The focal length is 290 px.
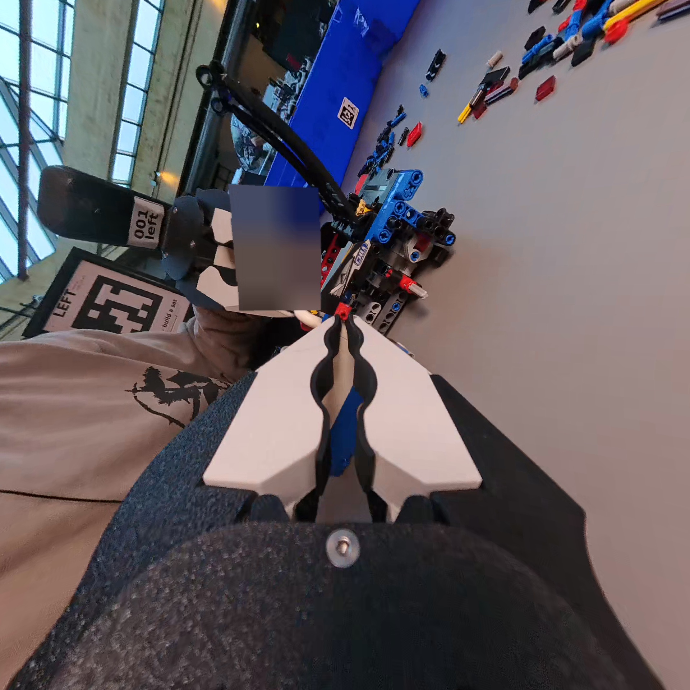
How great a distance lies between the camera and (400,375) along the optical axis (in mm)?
95

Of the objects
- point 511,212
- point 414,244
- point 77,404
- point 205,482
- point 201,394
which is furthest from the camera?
point 201,394

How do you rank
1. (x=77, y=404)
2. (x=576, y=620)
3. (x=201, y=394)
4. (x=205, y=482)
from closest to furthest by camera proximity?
(x=576, y=620) → (x=205, y=482) → (x=77, y=404) → (x=201, y=394)

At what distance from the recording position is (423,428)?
3.00 inches

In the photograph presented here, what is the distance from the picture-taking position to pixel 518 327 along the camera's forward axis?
12.0cm

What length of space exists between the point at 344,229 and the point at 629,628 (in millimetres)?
187

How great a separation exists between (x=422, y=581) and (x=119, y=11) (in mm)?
5905

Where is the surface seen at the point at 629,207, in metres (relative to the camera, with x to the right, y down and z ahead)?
(0.099, -0.048, 0.101)

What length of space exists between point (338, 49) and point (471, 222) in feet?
1.610

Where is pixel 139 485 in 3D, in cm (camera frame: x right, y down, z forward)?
(-4.5, 3.0, 6.3)

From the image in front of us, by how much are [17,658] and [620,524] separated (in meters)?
0.320

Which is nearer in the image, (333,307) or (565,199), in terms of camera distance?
(565,199)

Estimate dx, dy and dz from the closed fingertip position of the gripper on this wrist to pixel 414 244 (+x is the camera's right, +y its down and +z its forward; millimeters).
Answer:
(40, -43, 14)

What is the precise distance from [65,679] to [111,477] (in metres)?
0.285

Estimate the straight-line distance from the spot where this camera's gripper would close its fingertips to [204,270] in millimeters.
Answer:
164

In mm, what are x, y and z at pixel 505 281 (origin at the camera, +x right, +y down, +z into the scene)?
(74, -30, 134)

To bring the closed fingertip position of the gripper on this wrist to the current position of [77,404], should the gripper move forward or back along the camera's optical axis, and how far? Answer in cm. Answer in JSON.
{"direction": "forward", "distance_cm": 13.8}

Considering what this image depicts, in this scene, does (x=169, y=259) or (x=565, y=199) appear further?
(x=169, y=259)

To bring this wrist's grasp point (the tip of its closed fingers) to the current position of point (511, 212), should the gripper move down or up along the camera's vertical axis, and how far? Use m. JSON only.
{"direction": "up", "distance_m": 0.052}

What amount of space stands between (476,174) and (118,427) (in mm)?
377

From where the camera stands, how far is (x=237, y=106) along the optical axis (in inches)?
4.84

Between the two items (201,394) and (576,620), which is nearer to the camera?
(576,620)

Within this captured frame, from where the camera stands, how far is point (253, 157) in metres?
3.873

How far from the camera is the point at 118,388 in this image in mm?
327

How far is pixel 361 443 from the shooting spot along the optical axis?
7.2 cm

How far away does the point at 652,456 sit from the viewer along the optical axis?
0.248ft

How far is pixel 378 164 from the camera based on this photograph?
333 mm
